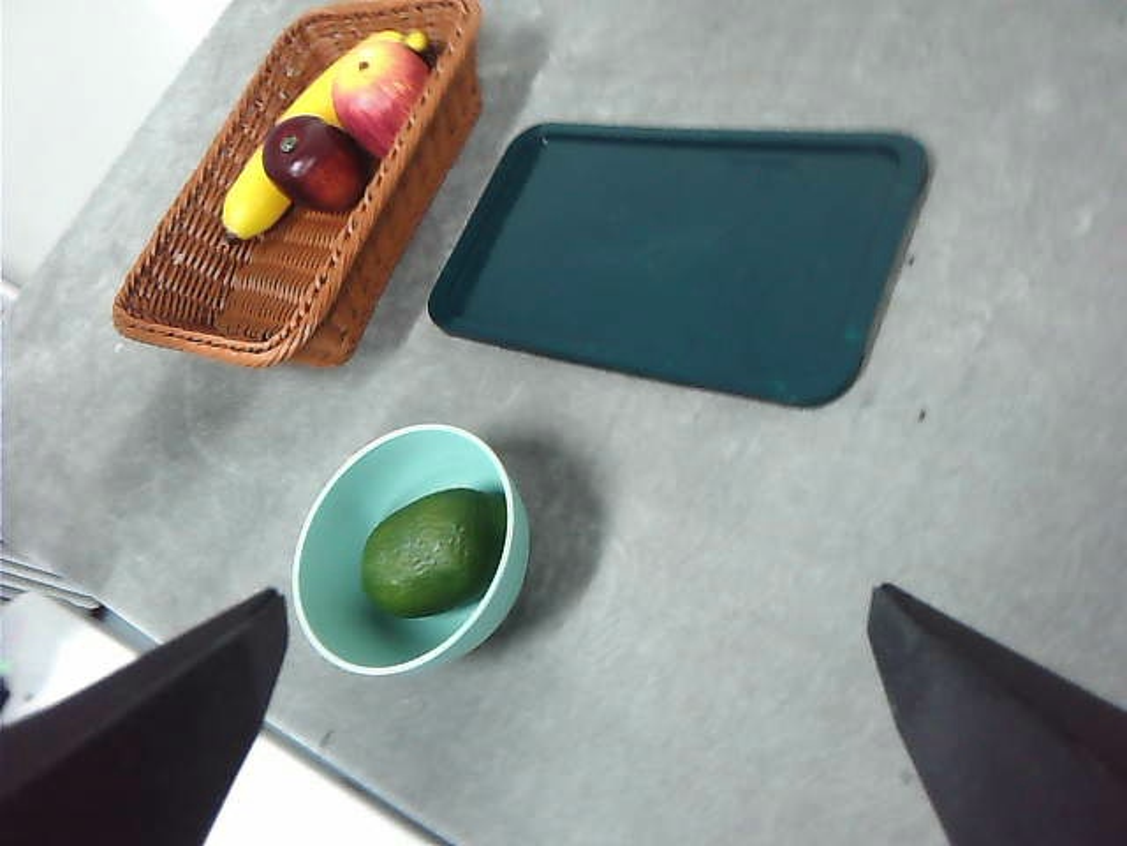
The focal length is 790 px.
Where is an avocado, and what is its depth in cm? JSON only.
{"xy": [432, 552], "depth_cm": 36.9}
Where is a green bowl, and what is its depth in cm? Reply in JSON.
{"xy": [324, 600], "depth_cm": 38.2}
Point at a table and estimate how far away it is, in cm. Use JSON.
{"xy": [740, 564], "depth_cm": 35.8}
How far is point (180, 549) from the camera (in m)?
0.505
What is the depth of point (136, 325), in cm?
52.2
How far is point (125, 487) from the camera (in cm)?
55.2
